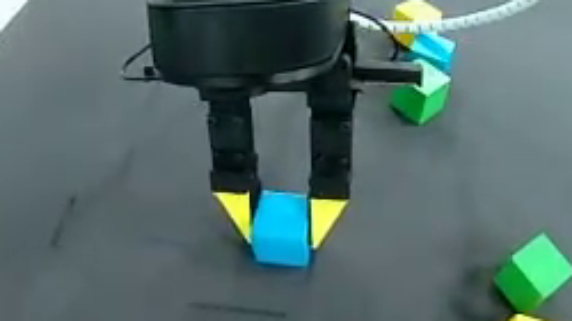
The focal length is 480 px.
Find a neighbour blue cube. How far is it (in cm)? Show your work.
Position in the image: (282, 214)
Edges: (281, 193), (281, 264)
Apparent size = 264 - 193 = 71 px
Actual size ≈ 4.0 cm
Distance = focal length · actual size / apparent size = 480 · 4.0 / 71 = 27.0 cm
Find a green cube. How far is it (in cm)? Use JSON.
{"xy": [538, 267], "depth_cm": 24.2}
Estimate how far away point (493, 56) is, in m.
0.40
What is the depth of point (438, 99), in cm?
33.3
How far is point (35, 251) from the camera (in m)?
0.27
